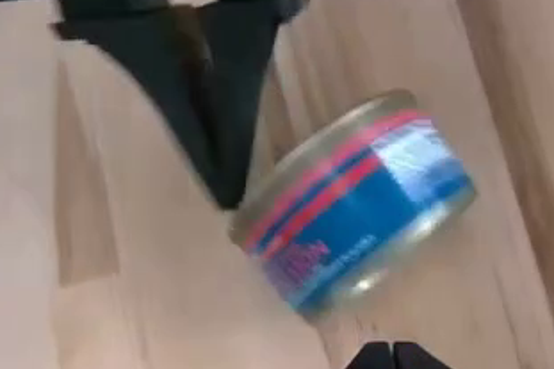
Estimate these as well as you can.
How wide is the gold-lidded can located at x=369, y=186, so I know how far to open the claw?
Approx. 4.6 cm
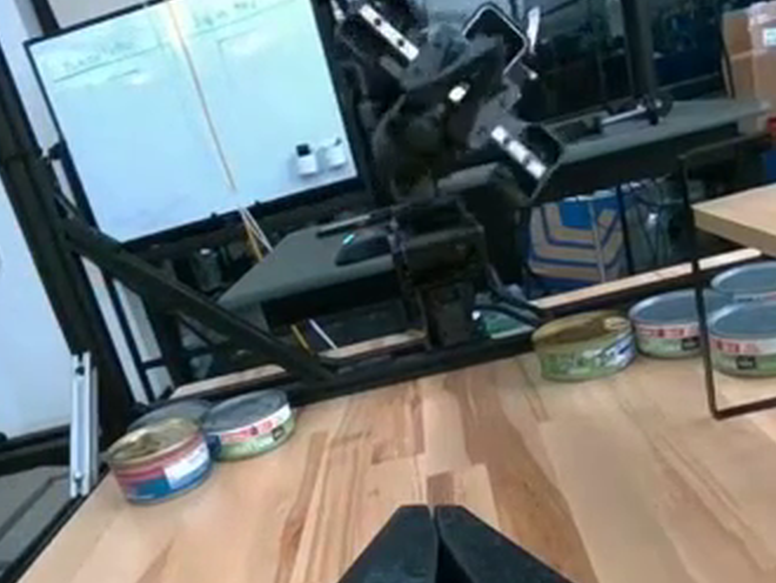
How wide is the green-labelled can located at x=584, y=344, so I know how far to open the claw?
Approx. 7.8 cm
